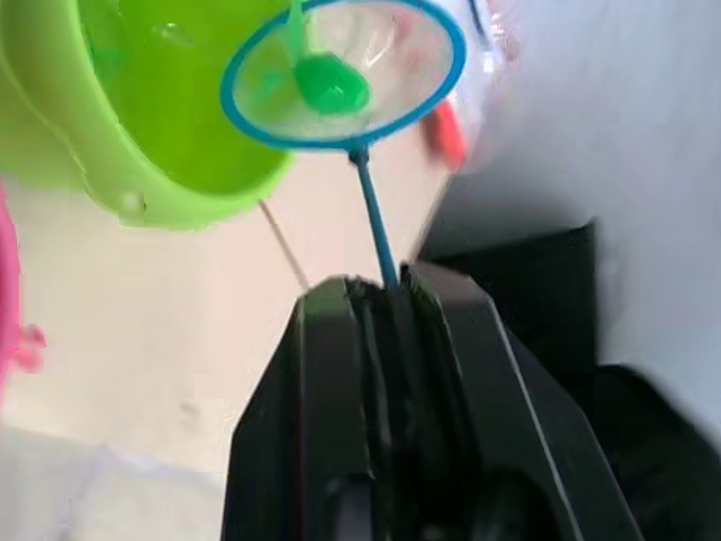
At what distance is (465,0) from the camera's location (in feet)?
1.999

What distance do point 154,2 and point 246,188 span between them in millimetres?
93

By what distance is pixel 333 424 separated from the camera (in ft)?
0.202

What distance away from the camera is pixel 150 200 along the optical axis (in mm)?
166

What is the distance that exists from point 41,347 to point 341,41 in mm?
154

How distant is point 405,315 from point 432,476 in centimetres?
2.2

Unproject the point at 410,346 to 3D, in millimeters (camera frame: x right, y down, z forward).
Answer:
(6, 9, 73)

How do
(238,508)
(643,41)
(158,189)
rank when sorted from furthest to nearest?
1. (643,41)
2. (158,189)
3. (238,508)

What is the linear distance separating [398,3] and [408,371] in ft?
0.527

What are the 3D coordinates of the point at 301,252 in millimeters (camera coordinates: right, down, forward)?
(-39, -11, 394)

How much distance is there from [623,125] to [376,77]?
31.62 inches

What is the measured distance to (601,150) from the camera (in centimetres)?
92.0

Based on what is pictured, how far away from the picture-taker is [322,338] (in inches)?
2.81

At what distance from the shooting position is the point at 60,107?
150mm

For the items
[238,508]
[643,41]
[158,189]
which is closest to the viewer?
[238,508]

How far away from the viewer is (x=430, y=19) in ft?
0.640

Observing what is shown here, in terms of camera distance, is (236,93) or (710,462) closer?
(236,93)

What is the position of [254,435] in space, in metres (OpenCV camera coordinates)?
(-0.012, 0.018, 0.066)

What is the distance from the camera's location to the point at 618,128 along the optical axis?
0.892 meters

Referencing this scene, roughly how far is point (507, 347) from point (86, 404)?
219 millimetres

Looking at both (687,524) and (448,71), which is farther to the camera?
(687,524)

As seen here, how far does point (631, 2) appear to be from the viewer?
0.781m
